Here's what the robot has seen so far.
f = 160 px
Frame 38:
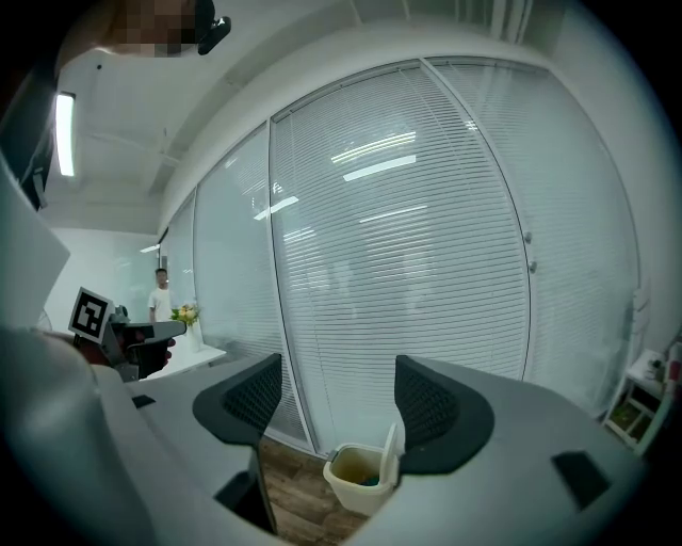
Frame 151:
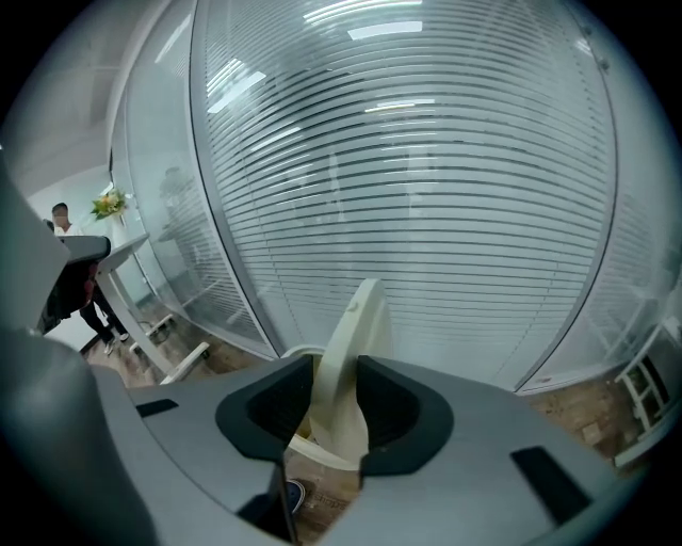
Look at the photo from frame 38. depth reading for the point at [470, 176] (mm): 379
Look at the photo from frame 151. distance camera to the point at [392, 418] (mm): 61
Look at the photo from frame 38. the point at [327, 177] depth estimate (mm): 565
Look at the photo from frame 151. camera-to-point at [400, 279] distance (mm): 317
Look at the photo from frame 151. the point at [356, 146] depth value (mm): 220
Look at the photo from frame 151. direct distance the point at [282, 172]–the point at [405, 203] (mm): 239
